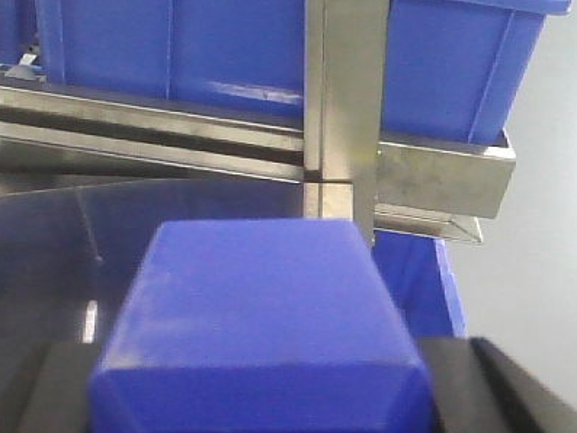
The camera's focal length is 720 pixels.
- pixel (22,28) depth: 71.0 cm
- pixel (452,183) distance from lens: 68.0 cm
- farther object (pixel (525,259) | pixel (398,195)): pixel (525,259)
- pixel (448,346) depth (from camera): 10.7 cm
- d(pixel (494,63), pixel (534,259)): 126.6 cm
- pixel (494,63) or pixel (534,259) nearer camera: pixel (494,63)
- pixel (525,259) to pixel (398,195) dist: 121.5 cm
